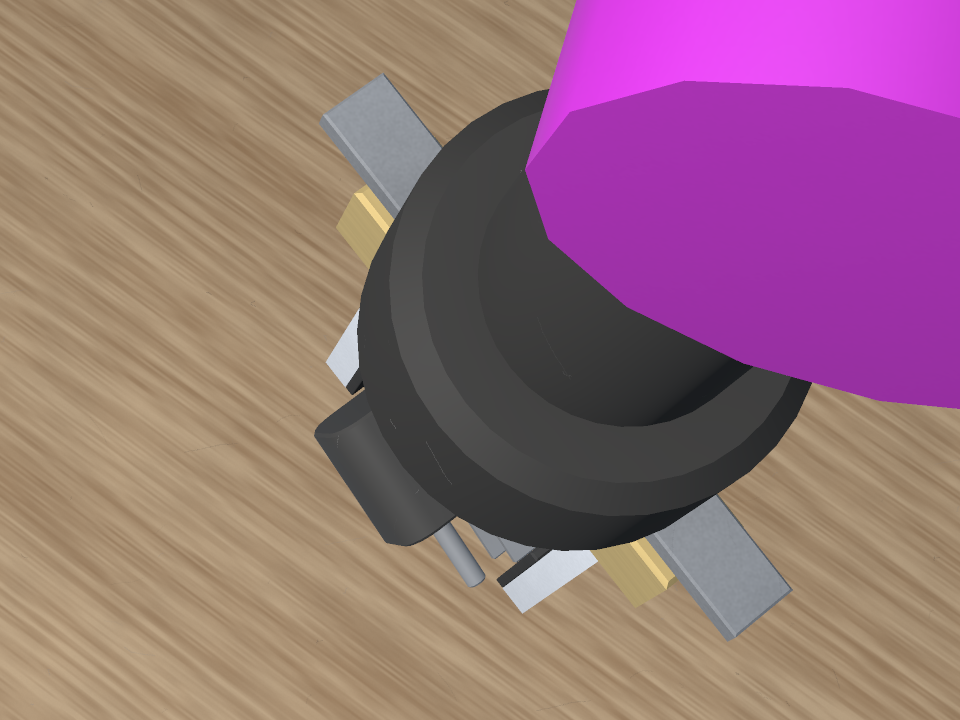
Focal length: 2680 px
Question: Hey, which is nearer the camera, the point at (75,702) or the point at (817,373)? Tell me briefly.
Answer: The point at (817,373), I think.

Question: depth from camera for the point at (726,581)
Answer in a sentence.
Answer: That's 48.4 cm.

Question: Length of the straight line joining the point at (726,581) and the point at (358,492)? Tell me briefly.
Answer: 12.9 cm

Question: How far away from the viewer does the point at (750,431) sit? Answer in a sentence.
Answer: It's 44.6 cm away.

